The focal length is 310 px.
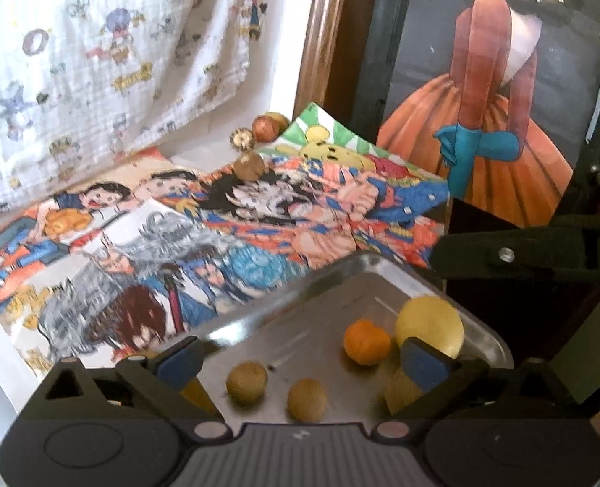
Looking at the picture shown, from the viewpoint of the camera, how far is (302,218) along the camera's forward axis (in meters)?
0.409

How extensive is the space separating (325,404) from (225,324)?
0.311 feet

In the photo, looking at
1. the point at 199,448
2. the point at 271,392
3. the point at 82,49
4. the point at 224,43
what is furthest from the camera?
the point at 224,43

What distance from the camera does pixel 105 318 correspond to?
210mm

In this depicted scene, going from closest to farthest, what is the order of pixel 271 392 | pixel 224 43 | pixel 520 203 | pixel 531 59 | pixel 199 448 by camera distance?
1. pixel 199 448
2. pixel 271 392
3. pixel 224 43
4. pixel 531 59
5. pixel 520 203

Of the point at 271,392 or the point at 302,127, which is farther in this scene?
the point at 302,127

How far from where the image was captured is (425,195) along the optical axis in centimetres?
45.7

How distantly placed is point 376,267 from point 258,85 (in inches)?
22.13

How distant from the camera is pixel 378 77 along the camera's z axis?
787mm

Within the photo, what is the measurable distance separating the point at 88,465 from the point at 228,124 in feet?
2.247

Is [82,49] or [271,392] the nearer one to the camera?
[271,392]

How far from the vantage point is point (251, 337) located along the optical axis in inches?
9.20

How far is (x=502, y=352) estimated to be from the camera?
234mm

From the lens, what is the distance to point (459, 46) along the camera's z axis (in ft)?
2.091

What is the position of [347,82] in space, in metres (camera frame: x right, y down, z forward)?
(0.127, -0.443, 0.768)

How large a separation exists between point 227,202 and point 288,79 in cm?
45.3

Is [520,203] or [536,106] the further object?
[520,203]

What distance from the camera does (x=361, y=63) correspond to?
0.787 meters

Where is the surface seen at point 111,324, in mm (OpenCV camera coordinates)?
(-149, 61, 207)

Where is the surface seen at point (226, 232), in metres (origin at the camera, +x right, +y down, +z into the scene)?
(-0.083, -0.013, 0.348)

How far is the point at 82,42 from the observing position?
0.258 m

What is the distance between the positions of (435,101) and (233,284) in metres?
0.771

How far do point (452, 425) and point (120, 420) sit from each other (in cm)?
7.5
